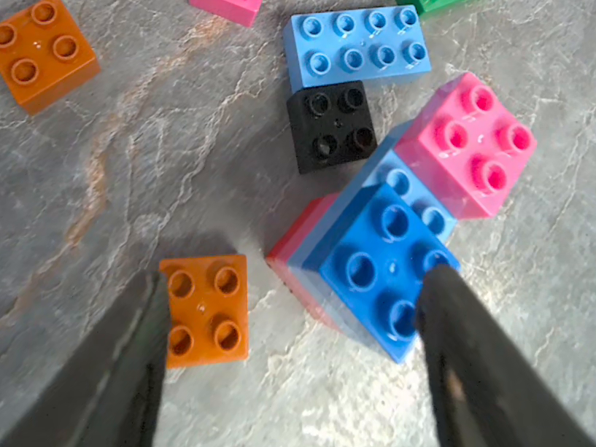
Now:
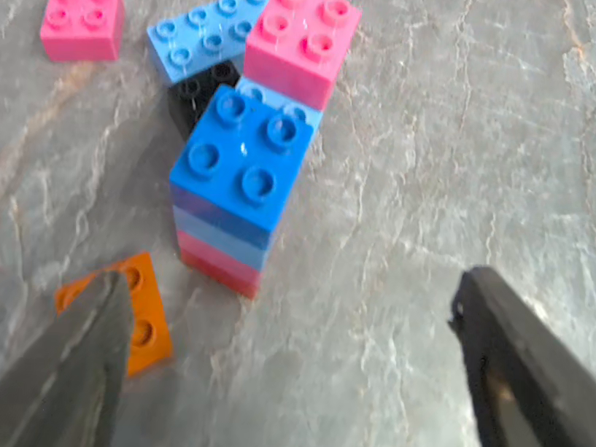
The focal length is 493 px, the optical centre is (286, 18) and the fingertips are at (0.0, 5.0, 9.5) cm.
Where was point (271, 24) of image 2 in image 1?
[449, 130]
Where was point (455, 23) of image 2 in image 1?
[583, 113]
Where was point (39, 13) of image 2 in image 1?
out of view
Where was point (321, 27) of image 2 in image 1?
[495, 151]
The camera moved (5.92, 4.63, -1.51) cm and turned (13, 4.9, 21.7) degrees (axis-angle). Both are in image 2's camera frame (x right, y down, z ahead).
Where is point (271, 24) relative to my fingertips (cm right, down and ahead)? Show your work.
In image 1: (449, 130)
Lens distortion: small
Without the rotation = (449, 130) rotated by (-13, -4.9, -21.7) degrees = (465, 183)
Parallax in x = 465 − 271 = 194 px
Pixels from centre = 465 − 286 = 179 px
Depth = (focal length × move right − pixels from centre × move ahead) / parallax = (493 × 5.92 − 179 × (-1.51)) / 194 = (2918.56 − (-270.29)) / 194 = 3188.85 / 194 = 16.4 cm
Right of the camera = (x − centre x) × depth / focal length = (271 − 286) × 16.4 / 493 = -0.5 cm
Down from the camera = (y − centre y) × depth / focal length = (24 − 18) × 16.4 / 493 = 0.2 cm
Offset = (right, down, depth) − fingertips = (-0.5, 0.2, 16.4) − (0.0, 5.0, 9.5) = (-0.5, -4.8, 6.9) cm
Between the fingers? no
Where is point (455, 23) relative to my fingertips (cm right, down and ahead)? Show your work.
In image 1: (583, 113)
Lens distortion: small
Without the rotation = (583, 113) rotated by (-13, -4.9, -21.7) degrees = (575, 113)
Parallax in x = 575 − 455 = 120 px
Pixels from centre = 575 − 286 = 289 px
Depth = (focal length × move right − pixels from centre × move ahead) / parallax = (493 × 5.92 − 289 × (-1.51)) / 120 = (2918.56 − (-436.39)) / 120 = 3354.95 / 120 = 28.0 cm
Right of the camera = (x − centre x) × depth / focal length = (455 − 286) × 28.0 / 493 = 9.6 cm
Down from the camera = (y − centre y) × depth / focal length = (23 − 18) × 28.0 / 493 = 0.3 cm
Offset = (right, down, depth) − fingertips = (9.6, 0.3, 28.0) − (0.0, 5.0, 9.5) = (9.6, -4.7, 18.5) cm
Between the fingers? no
